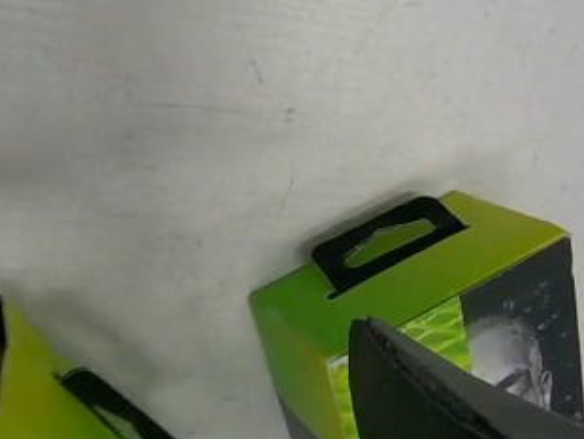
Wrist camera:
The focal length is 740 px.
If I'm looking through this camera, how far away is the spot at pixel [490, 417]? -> 96 mm
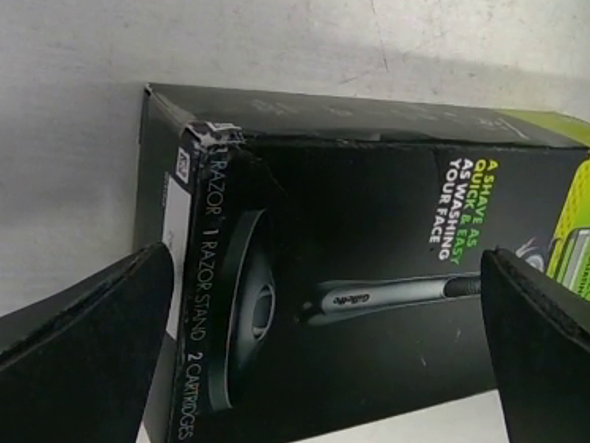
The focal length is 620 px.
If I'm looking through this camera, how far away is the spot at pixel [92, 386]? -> 108 mm
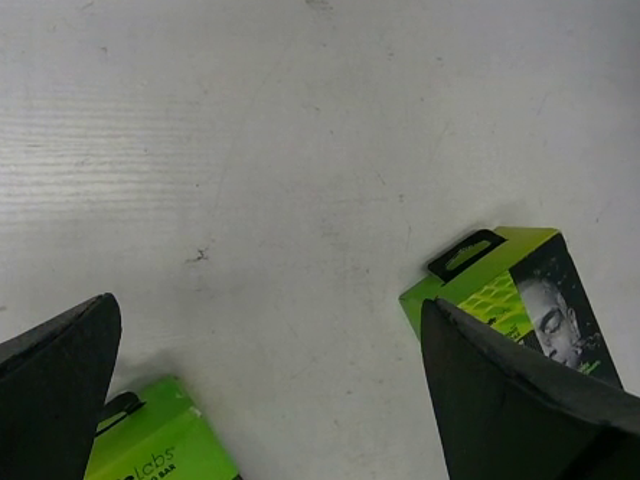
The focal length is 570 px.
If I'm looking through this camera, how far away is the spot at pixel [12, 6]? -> 280 mm
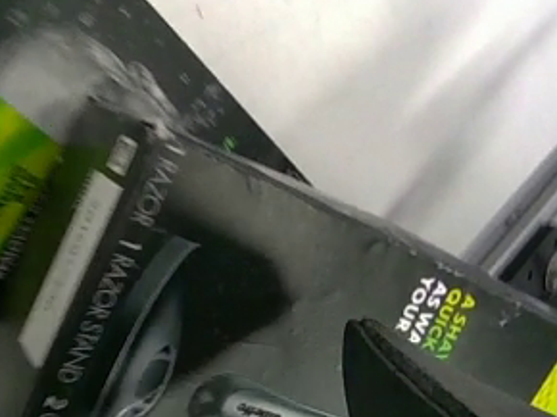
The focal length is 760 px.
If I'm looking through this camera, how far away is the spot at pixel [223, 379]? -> 169 mm
